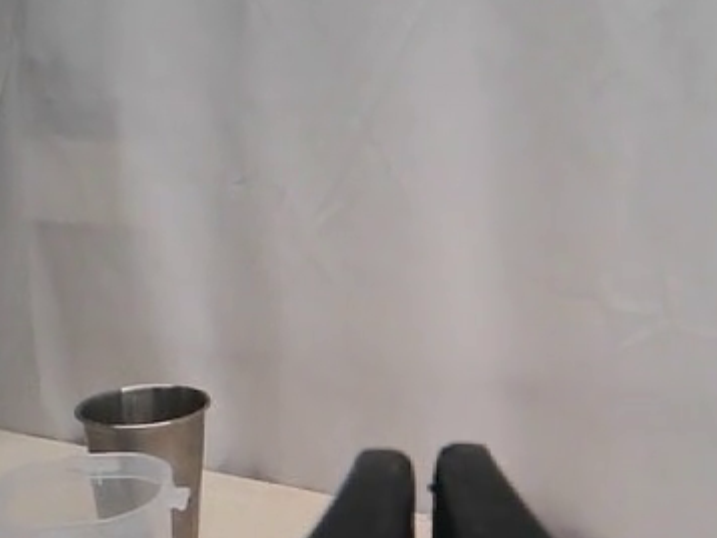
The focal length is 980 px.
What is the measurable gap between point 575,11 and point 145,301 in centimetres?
45.3

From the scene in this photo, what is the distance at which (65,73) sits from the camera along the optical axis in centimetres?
89.8

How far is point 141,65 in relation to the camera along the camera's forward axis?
869 millimetres

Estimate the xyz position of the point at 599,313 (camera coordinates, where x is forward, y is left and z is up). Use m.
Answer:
(0.747, -0.184, -0.034)

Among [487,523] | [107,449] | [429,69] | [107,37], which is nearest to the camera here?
[487,523]

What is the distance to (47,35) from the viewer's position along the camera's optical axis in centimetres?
89.8

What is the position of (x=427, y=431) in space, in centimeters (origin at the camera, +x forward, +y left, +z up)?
(81.7, -5.8, -13.5)

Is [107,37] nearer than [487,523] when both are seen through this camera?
No

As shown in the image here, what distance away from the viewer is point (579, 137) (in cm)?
73.5

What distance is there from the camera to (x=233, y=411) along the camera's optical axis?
2.908 ft

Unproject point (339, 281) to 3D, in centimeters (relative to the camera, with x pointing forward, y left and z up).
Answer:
(82.8, 1.6, -1.0)

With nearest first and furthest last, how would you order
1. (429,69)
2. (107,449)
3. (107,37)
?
(107,449), (429,69), (107,37)

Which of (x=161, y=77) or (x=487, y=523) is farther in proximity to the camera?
(x=161, y=77)

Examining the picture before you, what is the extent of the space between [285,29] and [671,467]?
0.463 metres

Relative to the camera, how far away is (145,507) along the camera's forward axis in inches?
16.81

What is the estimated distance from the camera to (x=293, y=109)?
0.823 metres

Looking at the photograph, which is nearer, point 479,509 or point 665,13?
point 479,509

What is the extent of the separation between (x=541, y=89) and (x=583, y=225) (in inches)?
4.22

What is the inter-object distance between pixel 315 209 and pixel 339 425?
0.187 metres

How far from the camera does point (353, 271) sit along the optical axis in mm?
822

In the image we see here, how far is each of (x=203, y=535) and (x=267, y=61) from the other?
0.386 m

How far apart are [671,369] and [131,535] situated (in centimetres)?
45.6

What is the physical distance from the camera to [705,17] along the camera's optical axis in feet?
2.260
